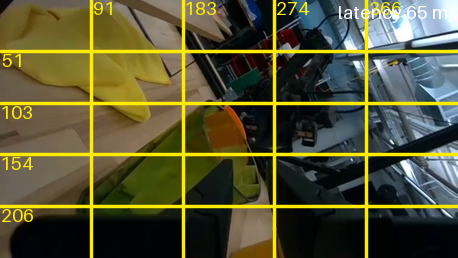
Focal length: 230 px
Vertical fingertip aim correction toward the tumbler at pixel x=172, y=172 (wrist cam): down
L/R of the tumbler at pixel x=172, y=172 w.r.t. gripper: left
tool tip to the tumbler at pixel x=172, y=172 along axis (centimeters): 5.6
